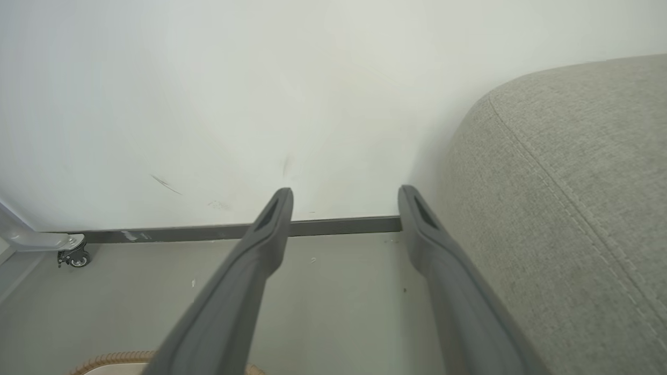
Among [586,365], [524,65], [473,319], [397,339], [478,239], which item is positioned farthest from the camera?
[397,339]

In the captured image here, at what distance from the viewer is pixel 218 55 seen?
33.8cm

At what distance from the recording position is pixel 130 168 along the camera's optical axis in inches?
19.45

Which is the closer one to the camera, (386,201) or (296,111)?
(296,111)

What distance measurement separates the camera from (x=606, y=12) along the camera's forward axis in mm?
261

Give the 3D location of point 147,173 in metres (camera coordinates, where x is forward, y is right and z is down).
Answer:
(0.501, -0.361, -0.027)

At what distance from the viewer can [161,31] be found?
1.057 feet

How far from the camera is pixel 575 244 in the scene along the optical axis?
0.135 m

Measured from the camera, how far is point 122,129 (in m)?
0.432

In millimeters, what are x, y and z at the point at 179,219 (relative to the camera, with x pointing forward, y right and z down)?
(591, -348, 72)

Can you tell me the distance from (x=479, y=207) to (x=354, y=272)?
33.0 cm

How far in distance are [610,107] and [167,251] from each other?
767 millimetres

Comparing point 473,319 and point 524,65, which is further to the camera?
point 524,65

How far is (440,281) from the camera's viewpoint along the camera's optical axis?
0.222 ft

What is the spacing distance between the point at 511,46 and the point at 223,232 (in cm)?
61.2

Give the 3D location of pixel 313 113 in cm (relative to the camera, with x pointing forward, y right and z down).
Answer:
(38.4, -2.9, -10.9)

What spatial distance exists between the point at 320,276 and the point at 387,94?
1.149 feet

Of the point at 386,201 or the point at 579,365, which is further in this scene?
the point at 386,201

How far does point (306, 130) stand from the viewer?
40.5 cm

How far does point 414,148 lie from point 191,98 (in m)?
0.345

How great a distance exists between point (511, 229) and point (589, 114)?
0.093 metres

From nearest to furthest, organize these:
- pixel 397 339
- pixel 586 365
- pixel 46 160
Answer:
pixel 586 365 < pixel 397 339 < pixel 46 160

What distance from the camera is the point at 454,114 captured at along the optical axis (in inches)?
14.36
